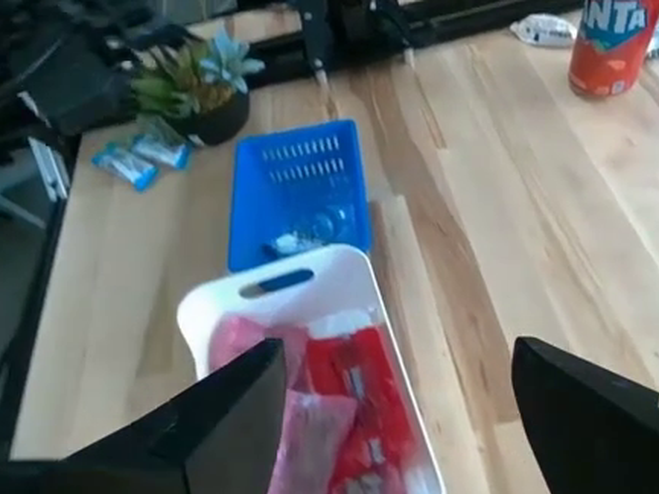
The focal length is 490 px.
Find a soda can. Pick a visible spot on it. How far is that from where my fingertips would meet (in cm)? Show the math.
Where the fingertips would meet: at (407, 357), depth ≈ 10.9 cm
Soda can: at (604, 52), depth ≈ 45.8 cm
Ahead = object depth − fingertip depth = 45.8 − 10.9 = 34.9 cm
Right of the fingertips ≈ 21.9 cm
Down from the fingertips ≈ -22.6 cm
Straight-line distance = √(ahead² + right² + down²) = √(34.9² + 21.9² + (-22.6)²) = 47.0 cm
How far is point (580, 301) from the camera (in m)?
0.386
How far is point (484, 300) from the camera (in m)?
0.400
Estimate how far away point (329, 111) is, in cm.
55.9
